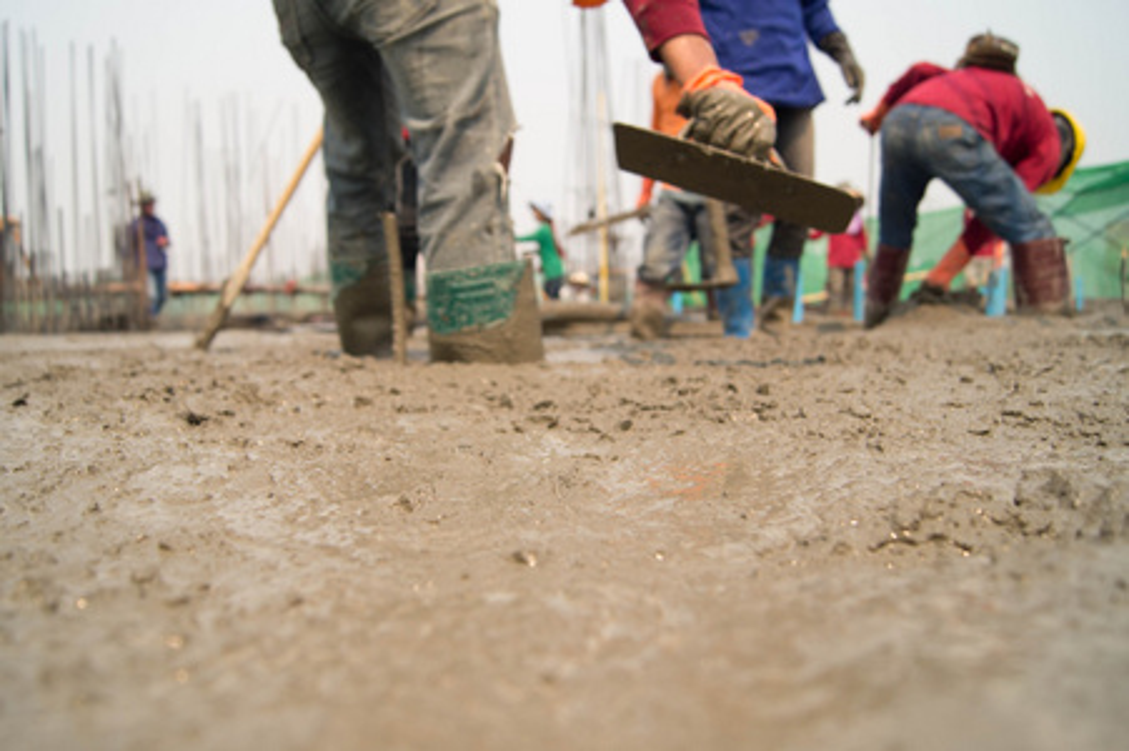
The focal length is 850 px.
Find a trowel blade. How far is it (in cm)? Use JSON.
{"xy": [734, 178], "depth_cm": 136.2}
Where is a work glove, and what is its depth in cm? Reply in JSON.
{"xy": [727, 116], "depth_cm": 133.0}
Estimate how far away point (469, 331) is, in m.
1.501
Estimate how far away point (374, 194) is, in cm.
184.9
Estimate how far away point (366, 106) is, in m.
1.799
